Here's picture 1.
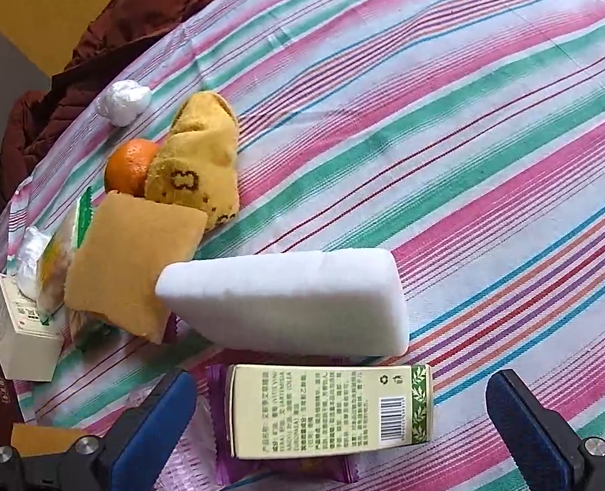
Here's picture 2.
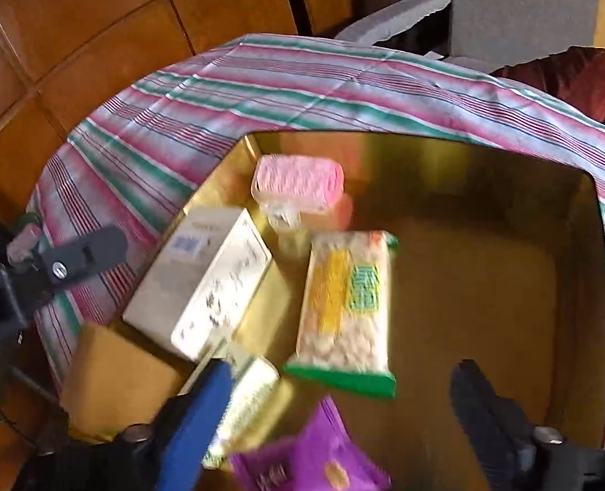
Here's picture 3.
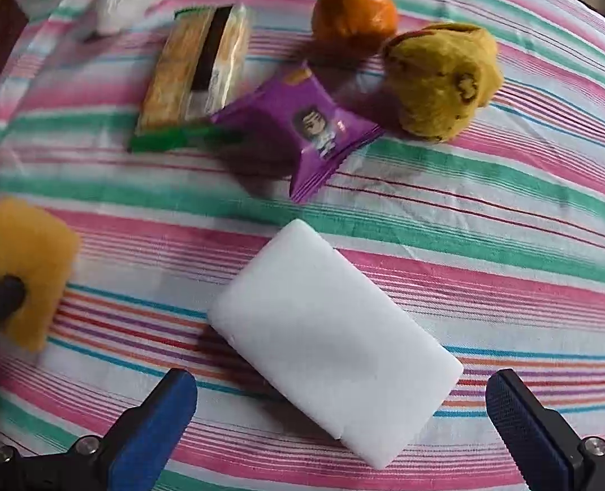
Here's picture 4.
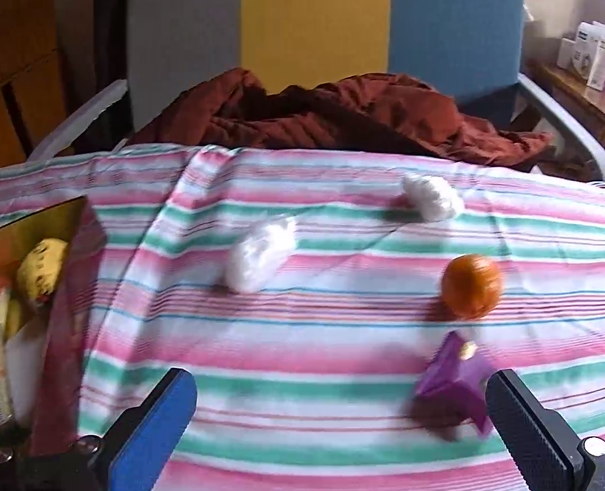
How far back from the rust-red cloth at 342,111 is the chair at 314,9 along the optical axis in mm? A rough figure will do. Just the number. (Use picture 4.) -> 237
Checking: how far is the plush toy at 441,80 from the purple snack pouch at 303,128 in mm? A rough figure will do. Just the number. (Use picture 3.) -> 64
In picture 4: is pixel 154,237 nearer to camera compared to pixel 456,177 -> yep
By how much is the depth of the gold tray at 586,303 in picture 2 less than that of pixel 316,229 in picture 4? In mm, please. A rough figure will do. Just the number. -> 169
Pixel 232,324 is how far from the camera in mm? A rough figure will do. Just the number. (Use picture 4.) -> 244
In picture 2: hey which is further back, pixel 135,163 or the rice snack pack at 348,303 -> pixel 135,163
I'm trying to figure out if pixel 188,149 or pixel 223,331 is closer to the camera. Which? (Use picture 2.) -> pixel 223,331
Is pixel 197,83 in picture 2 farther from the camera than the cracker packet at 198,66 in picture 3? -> yep
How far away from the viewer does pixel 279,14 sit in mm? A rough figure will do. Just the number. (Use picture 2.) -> 902
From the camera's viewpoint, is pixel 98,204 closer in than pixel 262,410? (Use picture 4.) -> nope
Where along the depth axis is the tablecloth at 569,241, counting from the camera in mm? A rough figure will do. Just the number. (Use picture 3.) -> 155
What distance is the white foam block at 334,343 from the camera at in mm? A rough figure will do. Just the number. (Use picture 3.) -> 123
